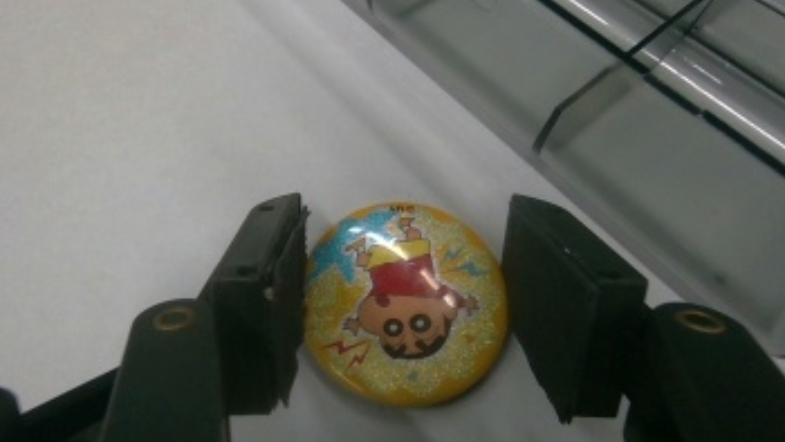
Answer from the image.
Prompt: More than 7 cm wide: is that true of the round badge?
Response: nope

